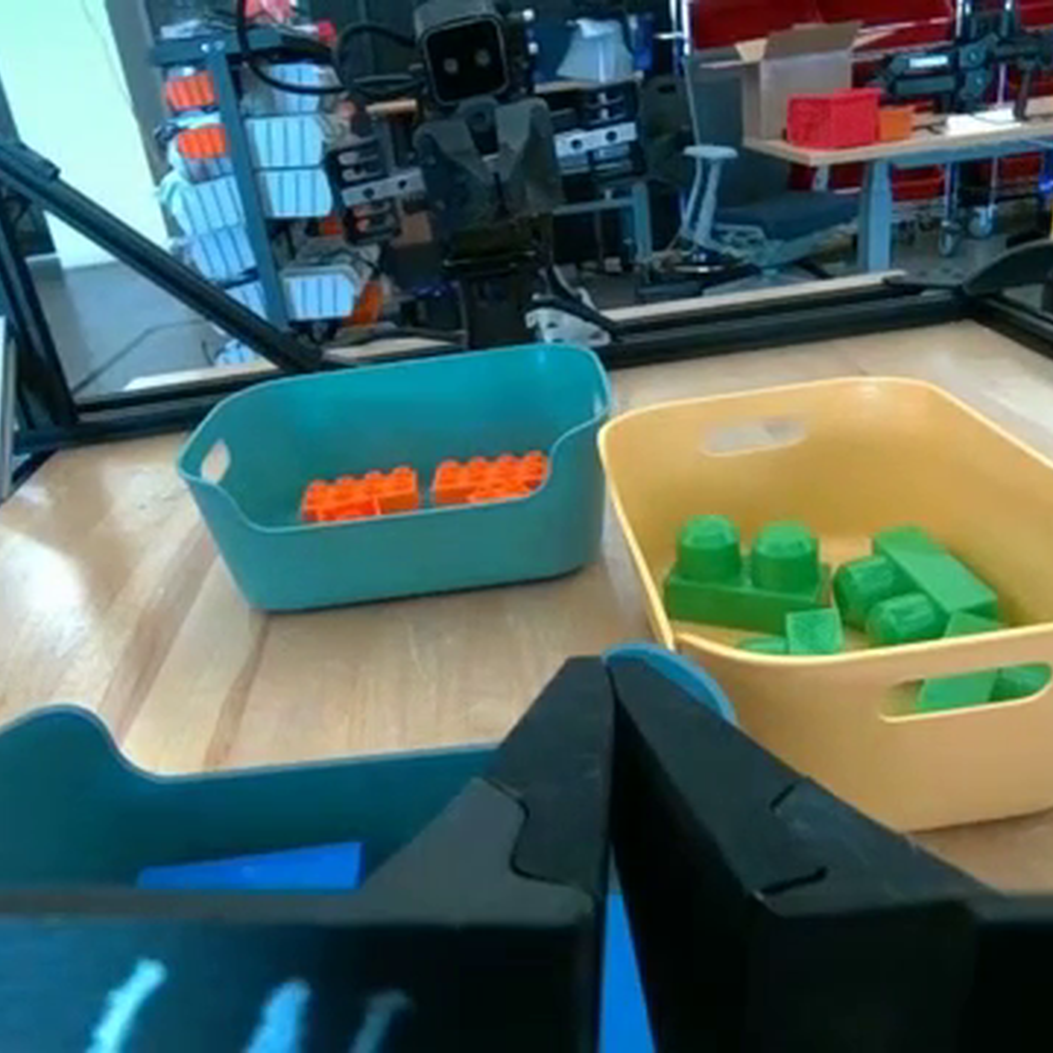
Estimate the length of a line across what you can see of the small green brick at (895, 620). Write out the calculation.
Actual span ≈ 2.6 cm
Edges: (866, 624), (944, 614)
Span in pixels = √((944 − 866)² + (624 − 614)²) = 79 px
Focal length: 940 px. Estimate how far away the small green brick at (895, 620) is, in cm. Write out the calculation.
Distance = focal length × actual span ÷ span in pixels = 940 × 2.6 ÷ 79 = 30.9 cm
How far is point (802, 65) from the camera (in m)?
2.610
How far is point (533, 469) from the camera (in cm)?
49.8
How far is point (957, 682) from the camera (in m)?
0.249
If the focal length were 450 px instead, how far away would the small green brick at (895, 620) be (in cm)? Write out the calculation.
Distance = focal length × actual span ÷ span in pixels = 450 × 2.6 ÷ 79 = 14.8 cm
